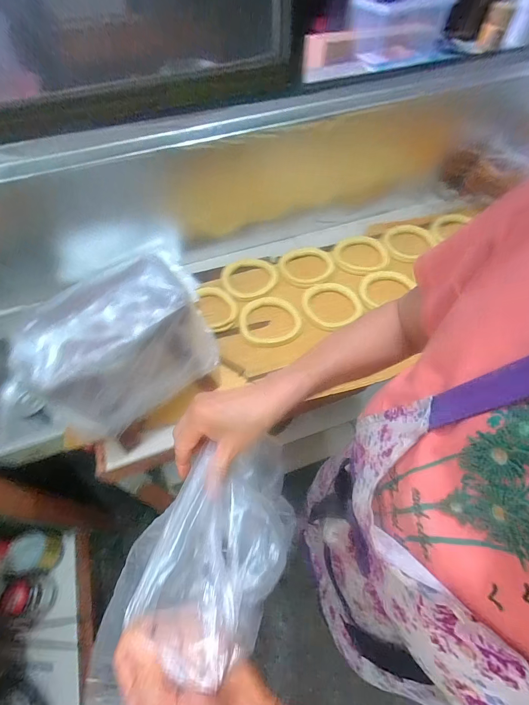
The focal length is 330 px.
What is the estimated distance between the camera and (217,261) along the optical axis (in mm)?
1007

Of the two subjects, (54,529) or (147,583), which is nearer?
(147,583)

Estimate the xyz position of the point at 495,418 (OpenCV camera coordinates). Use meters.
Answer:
(0.138, 0.040, 0.195)

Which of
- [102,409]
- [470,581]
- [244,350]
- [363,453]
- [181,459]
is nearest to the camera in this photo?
[470,581]

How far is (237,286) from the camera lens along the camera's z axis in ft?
2.861

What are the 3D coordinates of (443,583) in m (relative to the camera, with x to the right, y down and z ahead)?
(0.113, 0.147, 0.207)

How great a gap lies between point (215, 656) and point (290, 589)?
43.10 inches

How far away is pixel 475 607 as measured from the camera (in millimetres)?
194

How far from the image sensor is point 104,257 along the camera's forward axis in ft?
2.862

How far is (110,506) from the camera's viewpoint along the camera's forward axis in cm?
113.0

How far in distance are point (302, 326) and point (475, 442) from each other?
588 mm

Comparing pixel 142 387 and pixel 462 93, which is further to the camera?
pixel 462 93

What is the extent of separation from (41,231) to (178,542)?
2.670 ft

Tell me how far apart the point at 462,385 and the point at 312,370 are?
0.157 metres

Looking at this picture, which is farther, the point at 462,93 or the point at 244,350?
the point at 462,93

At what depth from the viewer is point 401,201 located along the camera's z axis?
1.100 metres

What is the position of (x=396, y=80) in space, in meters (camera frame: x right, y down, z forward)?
(0.358, -0.741, 0.891)

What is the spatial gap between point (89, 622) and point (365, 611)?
0.880 meters

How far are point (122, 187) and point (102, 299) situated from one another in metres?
0.391

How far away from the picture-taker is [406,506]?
9.24 inches

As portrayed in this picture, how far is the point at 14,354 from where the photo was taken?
0.467 metres

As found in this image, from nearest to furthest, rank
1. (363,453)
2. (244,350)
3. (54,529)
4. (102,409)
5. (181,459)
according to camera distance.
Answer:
(363,453), (181,459), (102,409), (244,350), (54,529)

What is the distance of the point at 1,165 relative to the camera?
2.217 feet
